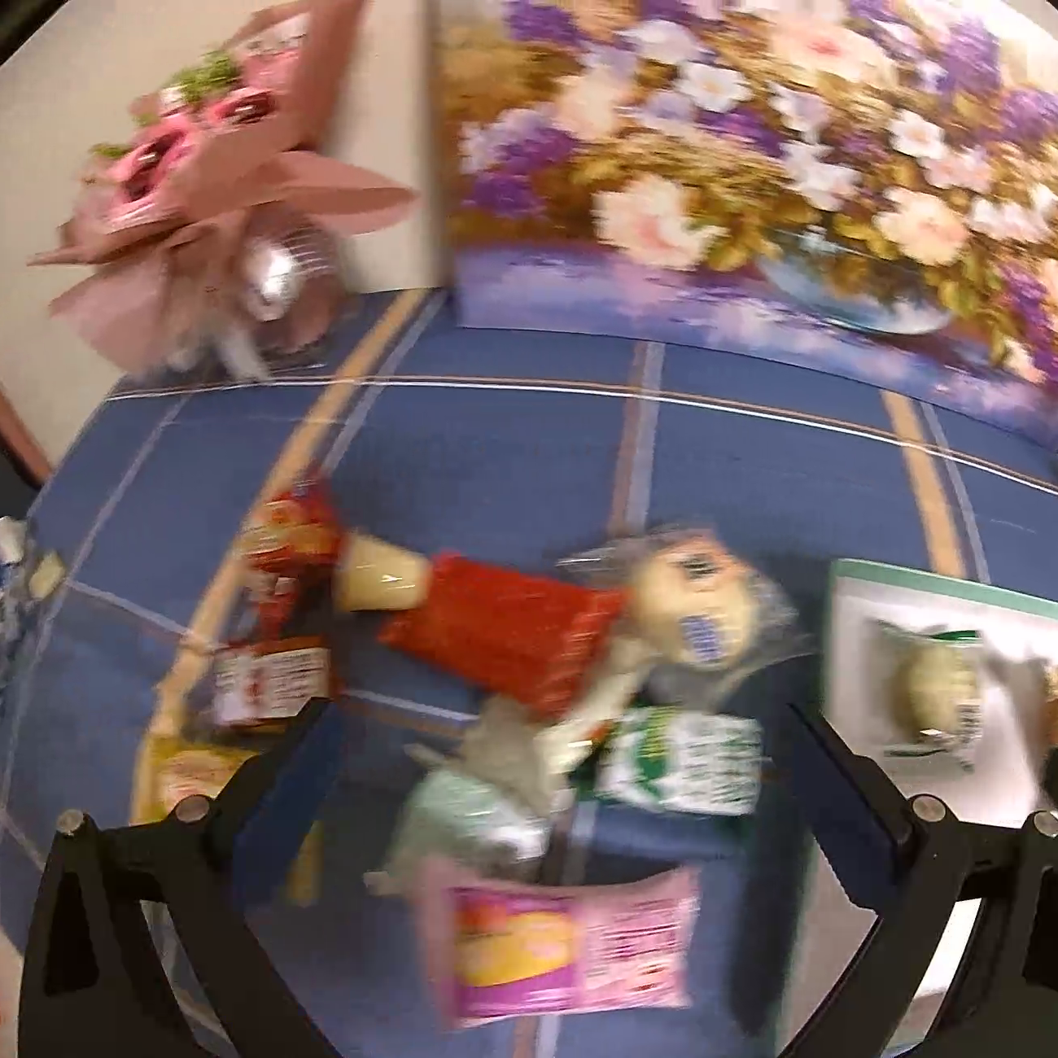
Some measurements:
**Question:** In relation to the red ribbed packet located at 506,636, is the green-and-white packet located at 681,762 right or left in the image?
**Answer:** right

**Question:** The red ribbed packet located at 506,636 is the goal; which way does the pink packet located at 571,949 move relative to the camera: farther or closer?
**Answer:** farther

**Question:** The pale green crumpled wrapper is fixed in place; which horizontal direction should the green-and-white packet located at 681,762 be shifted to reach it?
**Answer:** left

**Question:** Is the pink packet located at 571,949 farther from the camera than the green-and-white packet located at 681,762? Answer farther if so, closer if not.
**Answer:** closer

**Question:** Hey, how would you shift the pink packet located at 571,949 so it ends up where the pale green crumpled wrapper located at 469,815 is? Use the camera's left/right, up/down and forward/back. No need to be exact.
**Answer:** left by 37 mm, then up by 27 mm, then forward by 47 mm

